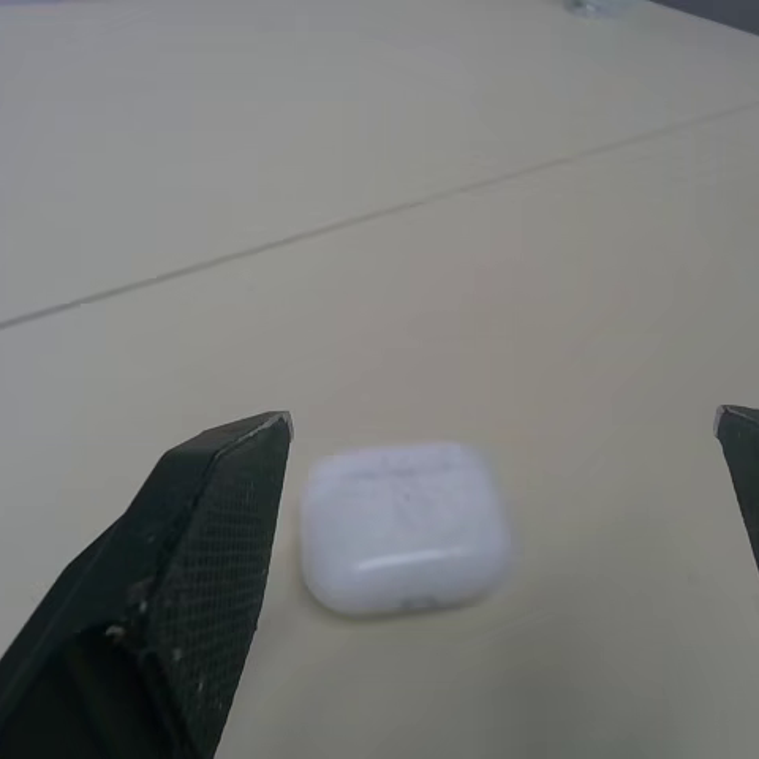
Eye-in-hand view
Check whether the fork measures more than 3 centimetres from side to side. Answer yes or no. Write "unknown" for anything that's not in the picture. unknown
